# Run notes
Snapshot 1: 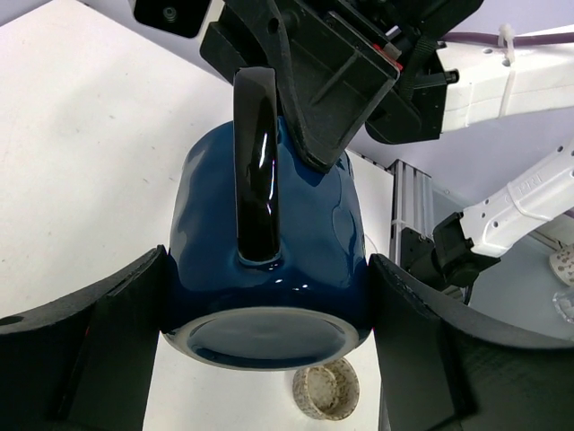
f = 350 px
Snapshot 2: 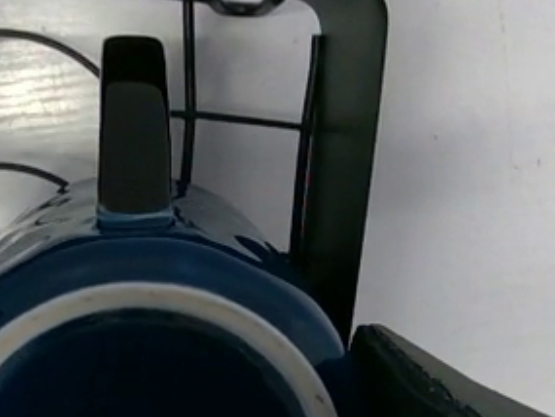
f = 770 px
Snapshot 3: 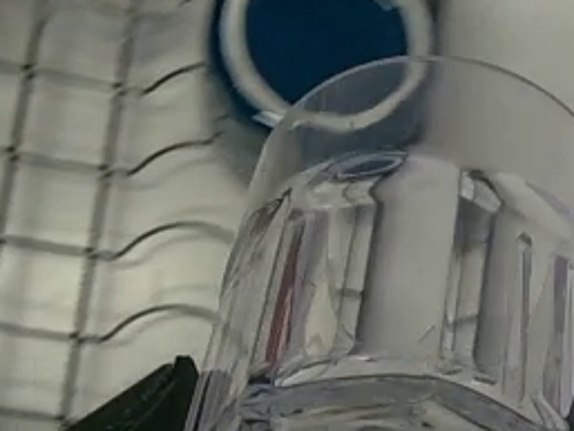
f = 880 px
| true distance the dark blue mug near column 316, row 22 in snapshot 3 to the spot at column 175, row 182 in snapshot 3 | 10.9 cm |
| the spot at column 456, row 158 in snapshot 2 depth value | 24.3 cm |
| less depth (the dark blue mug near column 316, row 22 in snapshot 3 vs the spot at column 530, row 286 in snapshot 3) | the spot at column 530, row 286 in snapshot 3 |
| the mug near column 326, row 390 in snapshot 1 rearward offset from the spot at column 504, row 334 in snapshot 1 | 35.7 cm |
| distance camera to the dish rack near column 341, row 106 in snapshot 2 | 19.4 cm |
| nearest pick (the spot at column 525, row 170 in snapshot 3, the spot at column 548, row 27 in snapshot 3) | the spot at column 525, row 170 in snapshot 3 |
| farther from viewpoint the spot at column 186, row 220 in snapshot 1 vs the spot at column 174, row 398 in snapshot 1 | the spot at column 174, row 398 in snapshot 1 |
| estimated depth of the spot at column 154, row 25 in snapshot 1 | 21.2 cm |
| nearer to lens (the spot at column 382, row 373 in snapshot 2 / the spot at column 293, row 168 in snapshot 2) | the spot at column 382, row 373 in snapshot 2 |
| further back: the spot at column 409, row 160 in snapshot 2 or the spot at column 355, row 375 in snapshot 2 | the spot at column 409, row 160 in snapshot 2 |
